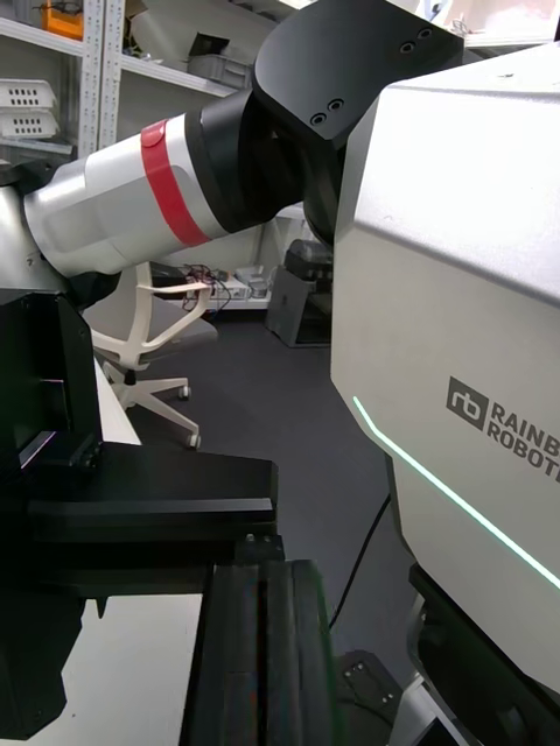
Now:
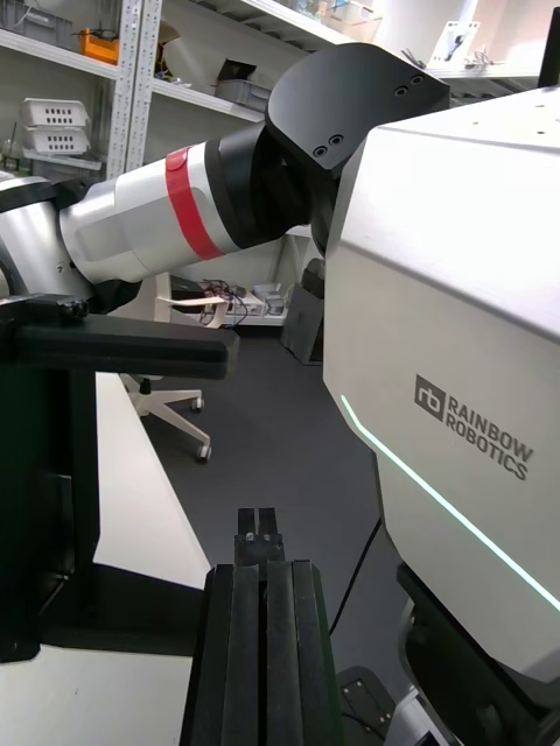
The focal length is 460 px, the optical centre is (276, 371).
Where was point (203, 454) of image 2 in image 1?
[192, 442]
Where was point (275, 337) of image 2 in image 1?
[260, 321]
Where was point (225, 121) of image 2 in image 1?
[200, 99]
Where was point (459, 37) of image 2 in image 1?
[436, 6]
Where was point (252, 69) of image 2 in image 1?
[225, 43]
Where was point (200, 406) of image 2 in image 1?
[187, 394]
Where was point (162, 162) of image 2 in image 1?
[137, 138]
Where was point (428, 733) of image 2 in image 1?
[436, 719]
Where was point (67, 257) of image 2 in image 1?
[35, 248]
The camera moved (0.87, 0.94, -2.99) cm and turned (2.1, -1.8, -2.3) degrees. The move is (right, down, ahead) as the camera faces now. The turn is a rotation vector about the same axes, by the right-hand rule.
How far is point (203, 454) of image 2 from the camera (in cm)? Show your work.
Match in image 1: (192, 442)
Lens distortion: small
Corrected for the turn = (192, 442) rotated by (-2.1, 1.8, 2.3) degrees = (203, 456)
Shift in y = 456 - 454 = 2 px, too small to triangulate
Estimated depth ≈ 211.2 cm
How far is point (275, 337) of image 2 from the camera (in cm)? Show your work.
Match in image 1: (260, 321)
Lens distortion: small
Corrected for the turn = (260, 321) rotated by (-2.1, 1.8, 2.3) degrees = (276, 338)
Shift in x = 276 - 275 = 1 px, too small to triangulate
Estimated depth ≈ 398.9 cm
